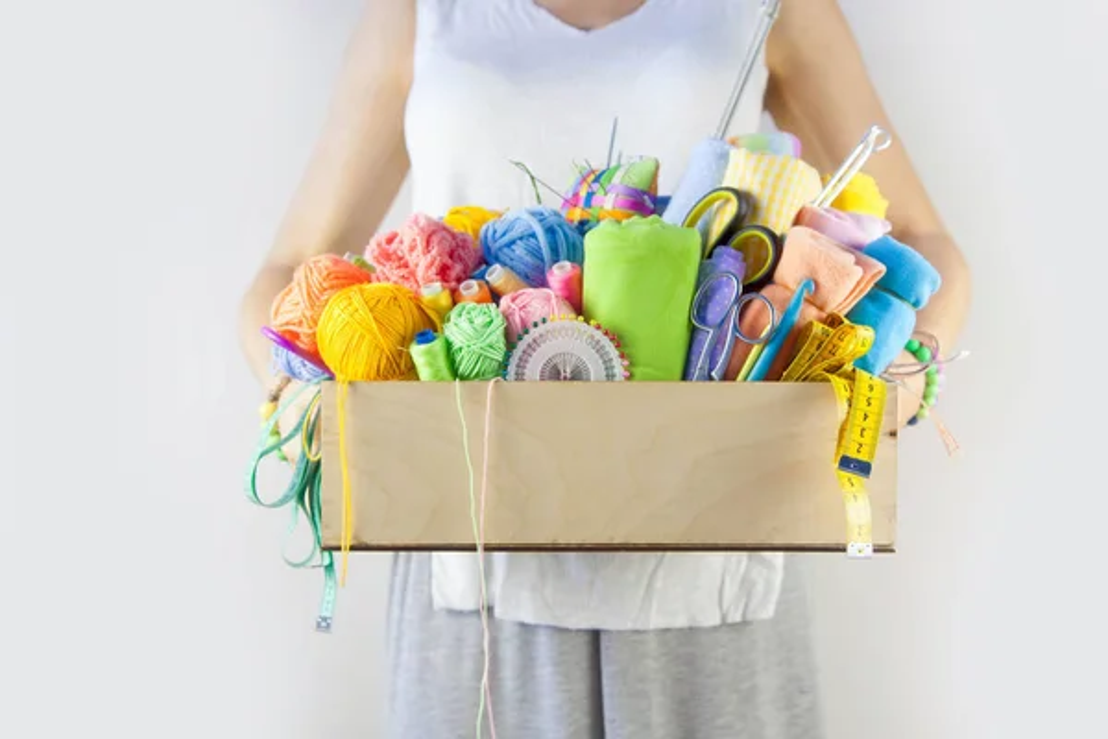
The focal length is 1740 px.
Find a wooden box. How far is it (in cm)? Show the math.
Position in the image: (599, 466)
Endpoints: (327, 460), (892, 472)
Span in pixels = √((892 - 327)² + (472 - 460)²) = 565 px
True span ≈ 37.3 cm
Distance from the camera = focal length · true span / span in pixels = 1740 · 37.3 / 565 = 114.9 cm
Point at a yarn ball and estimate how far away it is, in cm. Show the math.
Position in the image: (373, 331)
Endpoints: (320, 355), (429, 309)
Span in pixels = √((429 - 320)² + (355 - 309)²) = 118 px
True span ≈ 7.8 cm
Distance from the camera = focal length · true span / span in pixels = 1740 · 7.8 / 118 = 115.0 cm
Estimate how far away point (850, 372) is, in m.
1.14
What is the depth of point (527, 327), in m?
1.16
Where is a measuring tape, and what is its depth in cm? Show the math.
Position in the image: (301, 496)
Endpoints: (285, 401), (327, 632)
Span in pixels = √((327 - 285)² + (632 - 401)²) = 235 px
True span ≈ 16.4 cm
Distance from the camera = focal length · true span / span in pixels = 1740 · 16.4 / 235 = 121.4 cm
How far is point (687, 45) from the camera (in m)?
1.48
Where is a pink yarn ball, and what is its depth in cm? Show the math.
Position in the image: (423, 254)
Endpoints: (366, 252), (479, 255)
Span in pixels = √((479 - 366)² + (255 - 252)²) = 113 px
True span ≈ 7.8 cm
Distance from the camera = focal length · true span / span in pixels = 1740 · 7.8 / 113 = 120.1 cm
